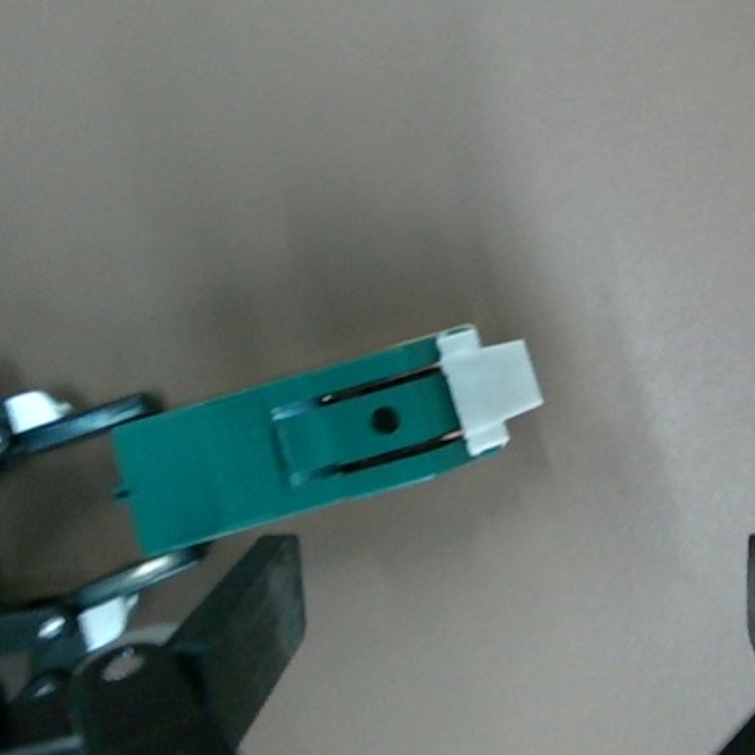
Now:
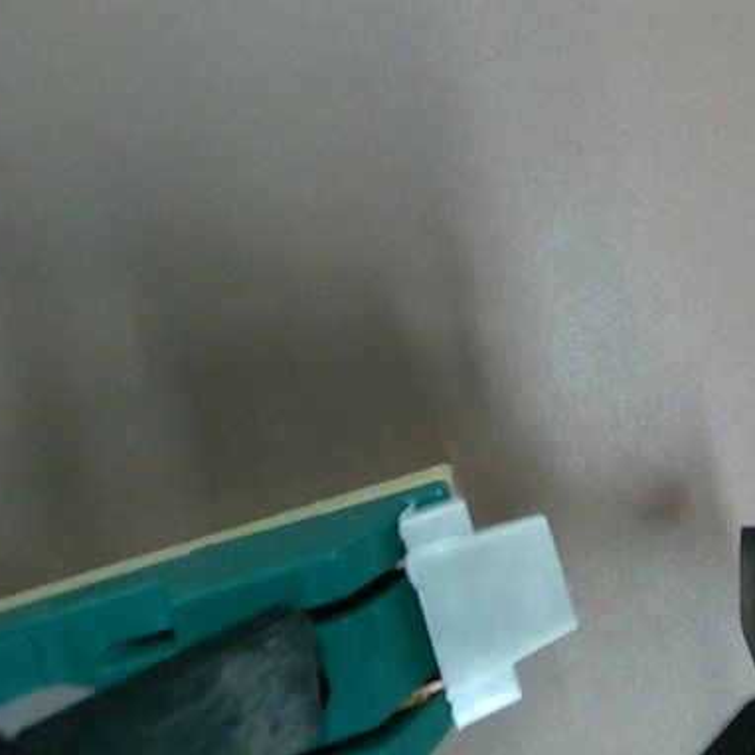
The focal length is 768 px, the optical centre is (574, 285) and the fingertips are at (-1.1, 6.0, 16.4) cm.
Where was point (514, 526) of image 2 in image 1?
[505, 344]
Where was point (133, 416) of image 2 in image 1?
[286, 294]
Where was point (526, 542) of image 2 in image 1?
[512, 353]
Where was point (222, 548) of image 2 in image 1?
[339, 366]
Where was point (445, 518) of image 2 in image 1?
[464, 338]
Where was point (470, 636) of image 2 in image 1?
[478, 403]
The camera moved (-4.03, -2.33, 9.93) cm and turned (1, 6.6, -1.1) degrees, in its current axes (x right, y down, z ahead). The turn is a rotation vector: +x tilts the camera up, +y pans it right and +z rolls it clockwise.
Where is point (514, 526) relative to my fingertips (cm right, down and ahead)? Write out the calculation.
Same point in image 1: (505, 344)
Lens distortion: small
With the camera's turn undone = (505, 344) rotated by (-1, -6.6, 1.1) degrees = (413, 356)
Disparity in y = 356 − 526 = -170 px
Pixels from centre = 356 − 285 = 71 px
Depth = (focal length × move down − pixels from centre × move ahead) / disparity = (768 × (-2.33) − 71 × 9.93) / (-170) = (-1789.44 − 705.03) / (-170) = -2494.47 / (-170) = 14.7 cm
Right of the camera = (x − centre x) × depth / focal length = (514 − 574) × 14.7 / 768 = -1.1 cm
Down from the camera = (y − centre y) × depth / focal length = (526 − 285) × 14.7 / 768 = 4.6 cm
Offset = (right, down, depth) − fingertips = (-1.1, 4.6, 14.7) − (-1.1, 6.0, 16.4) = (0.0, -1.4, -1.7) cm
Between the fingers? maybe
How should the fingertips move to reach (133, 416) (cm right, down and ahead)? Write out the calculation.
Same point in image 1: (286, 294)
Lens distortion: small
With the camera's turn undone = (286, 294) rotated by (-1, -6.6, 1.1) degrees = (180, 302)
Disparity in y = 302 − 416 = -114 px
Pixels from centre = 302 − 285 = 17 px
Depth = (focal length × move down − pixels from centre × move ahead) / disparity = (768 × (-2.33) − 17 × 9.93) / (-114) = (-1789.44 − 168.81) / (-114) = -1958.25 / (-114) = 17.2 cm
Right of the camera = (x − centre x) × depth / focal length = (133 − 574) × 17.2 / 768 = -9.9 cm
Down from the camera = (y − centre y) × depth / focal length = (416 − 285) × 17.2 / 768 = 2.9 cm
Offset = (right, down, depth) − fingertips = (-9.9, 2.9, 17.2) − (-1.1, 6.0, 16.4) = (-8.8, -3.1, 0.8) cm
Between the fingers? no
